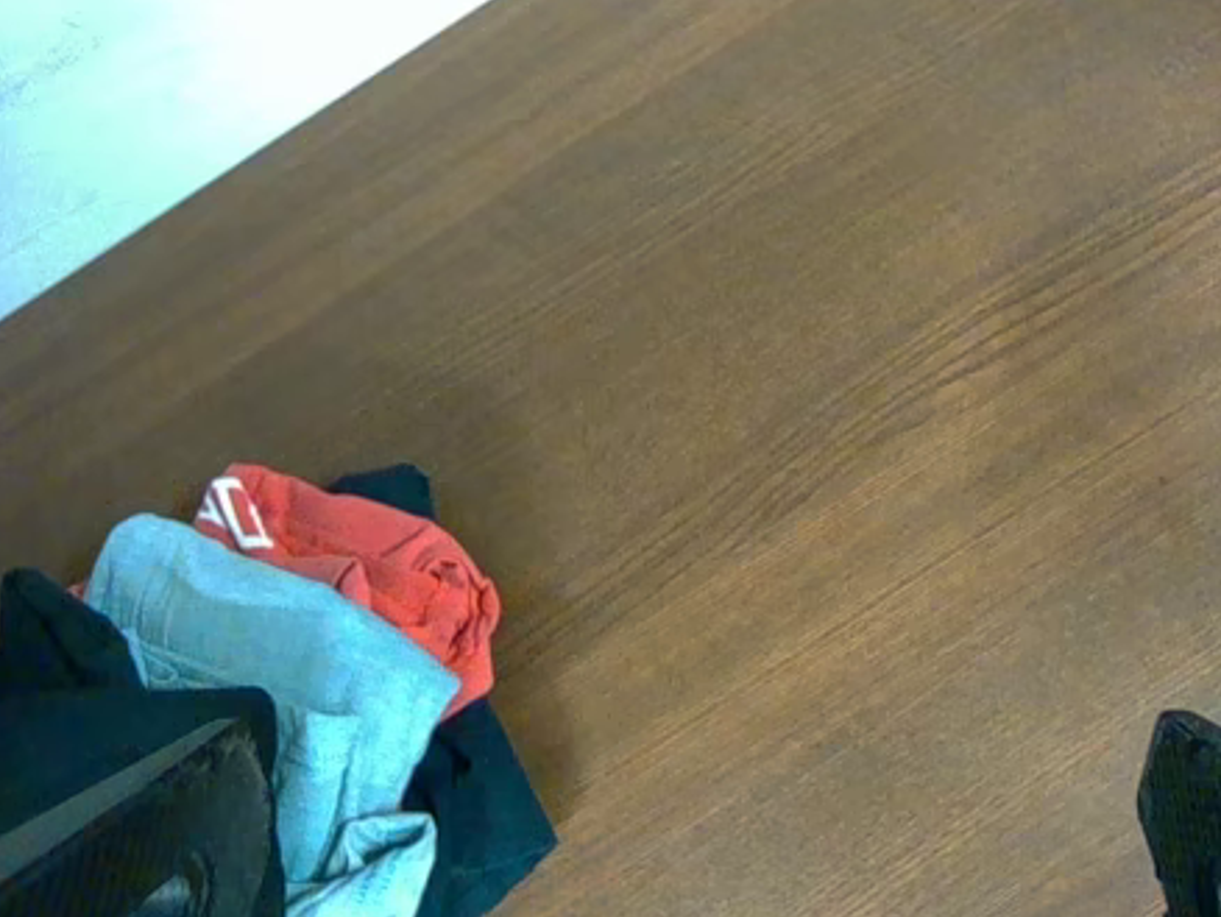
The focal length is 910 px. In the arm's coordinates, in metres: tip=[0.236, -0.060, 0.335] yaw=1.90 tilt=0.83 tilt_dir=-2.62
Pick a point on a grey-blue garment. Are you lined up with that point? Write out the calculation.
Grey-blue garment: pixel (227, 622)
Going straight down, the gripper lands at: (865, 778)
Gap right in the picture ≈ -0.240 m
Gap up in the picture ≈ 0.055 m
Picture right, in the arm's axes = (cos(yaw), sin(yaw)) = (cos(1.90), sin(1.90)) = (-0.323, 0.946)
Picture up, in the arm's axes = (-sin(yaw), cos(yaw)) = (-0.946, -0.323)
Move = gap right · picture right + gap up · picture up = -0.240 · (-0.323, 0.946) + 0.055 · (-0.946, -0.323) = (0.025, -0.245) m
New position = tip + move = (0.236, -0.060) + (0.025, -0.245) = (0.261, -0.305) m
Length of the move = √(0.025² + (-0.245)²) = 0.246 m
Lined up (within 0.02 m)? 0.246 ≥ 0.02, so no
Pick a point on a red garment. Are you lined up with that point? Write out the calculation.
Red garment: pixel (338, 539)
Going straight down, the gripper lands at: (865, 778)
Gap right in the picture ≈ -0.244 m
Gap up in the picture ≈ 0.106 m
Picture right, in the arm's axes = (cos(yaw), sin(yaw)) = (cos(1.90), sin(1.90)) = (-0.323, 0.946)
Picture up, in the arm's axes = (-sin(yaw), cos(yaw)) = (-0.946, -0.323)
Move = gap right · picture right + gap up · picture up = -0.244 · (-0.323, 0.946) + 0.106 · (-0.946, -0.323) = (-0.021, -0.265) m
New position = tip + move = (0.236, -0.060) + (-0.021, -0.265) = (0.215, -0.325) m
Length of the move = √((-0.021)² + (-0.265)²) = 0.266 m
Lined up (within 0.02 m)? 0.266 ≥ 0.02, so no
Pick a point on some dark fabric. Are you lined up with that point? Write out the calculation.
Dark fabric: pixel (469, 790)
Going straight down, the gripper lands at: (865, 778)
Gap right in the picture ≈ -0.167 m
Gap up in the picture ≈ -0.007 m
Picture right, in the arm's axes = (cos(yaw), sin(yaw)) = (cos(1.90), sin(1.90)) = (-0.323, 0.946)
Picture up, in the arm's axes = (-sin(yaw), cos(yaw)) = (-0.946, -0.323)
Move = gap right · picture right + gap up · picture up = -0.167 · (-0.323, 0.946) + (-0.007) · (-0.946, -0.323) = (0.061, -0.156) m
New position = tip + move = (0.236, -0.060) + (0.061, -0.156) = (0.297, -0.216) m
Length of the move = √(0.061² + (-0.156)²) = 0.168 m
Lined up (within 0.02 m)? 0.168 ≥ 0.02, so no
